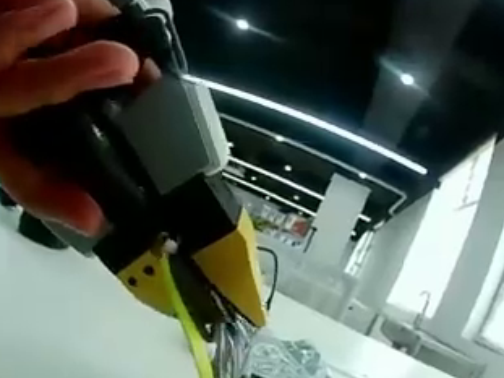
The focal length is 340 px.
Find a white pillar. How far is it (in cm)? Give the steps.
Location: (345, 195)
Endpoints: (316, 214), (352, 229)
Size in pixels = sqrt((352 - 316)**2 + (229 - 214)**2) = 39 px
Physical size ~ 63.1 cm
Distance from the camera = focal length * physical size / size in pixels = 340 * 63.1 / 39 = 550.1 cm
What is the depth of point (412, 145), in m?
3.603
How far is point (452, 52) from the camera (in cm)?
203.0
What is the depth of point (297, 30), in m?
2.708
